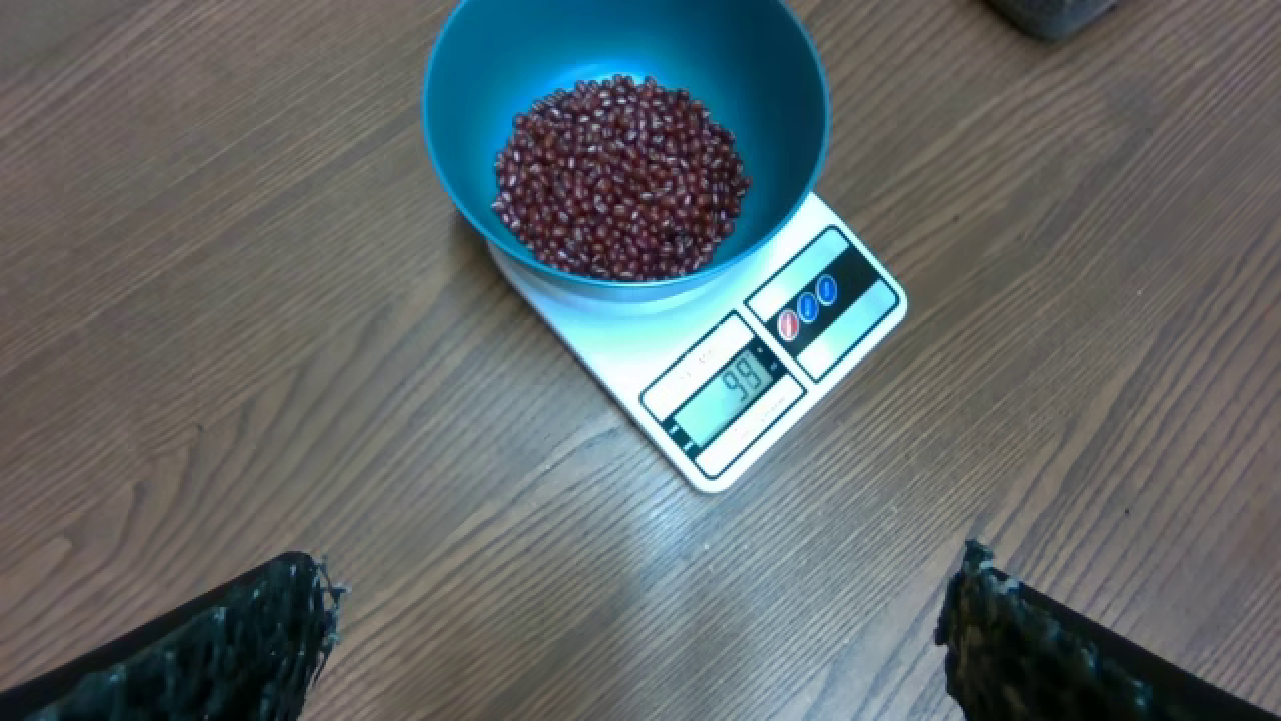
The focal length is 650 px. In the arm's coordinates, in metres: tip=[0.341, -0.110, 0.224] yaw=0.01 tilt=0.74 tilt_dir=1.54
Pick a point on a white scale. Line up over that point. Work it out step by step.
White scale: at (717, 359)
Where the gripper would land: (622, 563)
Offset right in the picture ≈ 0.045 m
Offset up in the picture ≈ 0.098 m
Picture right, in the arm's axes = (cos(yaw), sin(yaw)) = (cos(0.01), sin(0.01)) = (1.000, 0.010)
Picture up, in the arm's axes = (-sin(yaw), cos(yaw)) = (-0.010, 1.000)
Move = offset right × picture right + offset up × picture up = 0.045 × (1.000, 0.010) + 0.098 × (-0.010, 1.000) = (0.044, 0.098) m
New position = tip + move = (0.341, -0.110) + (0.044, 0.098) = (0.385, -0.012) m
Distance to move = √(0.044² + 0.098²) = 0.107 m
Already lined up (within 0.02 m)? 0.107 ≥ 0.02, so no
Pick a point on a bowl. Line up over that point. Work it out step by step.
Bowl: at (727, 49)
Where the gripper would land: (622, 563)
Offset right in the picture ≈ 0.045 m
Offset up in the picture ≈ 0.240 m
Picture right, in the arm's axes = (cos(yaw), sin(yaw)) = (cos(0.01), sin(0.01)) = (1.000, 0.010)
Picture up, in the arm's axes = (-sin(yaw), cos(yaw)) = (-0.010, 1.000)
Move = offset right × picture right + offset up × picture up = 0.045 × (1.000, 0.010) + 0.240 × (-0.010, 1.000) = (0.043, 0.240) m
New position = tip + move = (0.341, -0.110) + (0.043, 0.240) = (0.384, 0.130) m
Distance to move = √(0.043² + 0.240²) = 0.244 m
Already lined up (within 0.02 m)? 0.244 ≥ 0.02, so no
